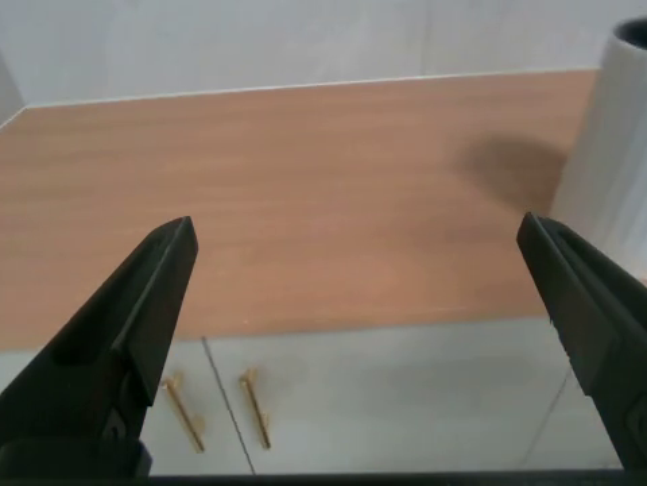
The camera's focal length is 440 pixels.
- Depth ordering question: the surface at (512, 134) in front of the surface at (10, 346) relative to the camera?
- no
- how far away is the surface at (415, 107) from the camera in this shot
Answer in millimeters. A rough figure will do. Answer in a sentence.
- I'd say 786 mm.
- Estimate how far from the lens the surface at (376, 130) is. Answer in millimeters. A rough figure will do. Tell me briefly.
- Looks like 718 mm.
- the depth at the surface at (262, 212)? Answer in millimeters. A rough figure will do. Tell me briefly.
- Close to 551 mm.
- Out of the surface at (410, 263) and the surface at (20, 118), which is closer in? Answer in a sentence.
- The surface at (410, 263) is the nearer one.
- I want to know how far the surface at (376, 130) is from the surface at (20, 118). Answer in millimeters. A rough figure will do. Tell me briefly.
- Best guess: 685 mm.
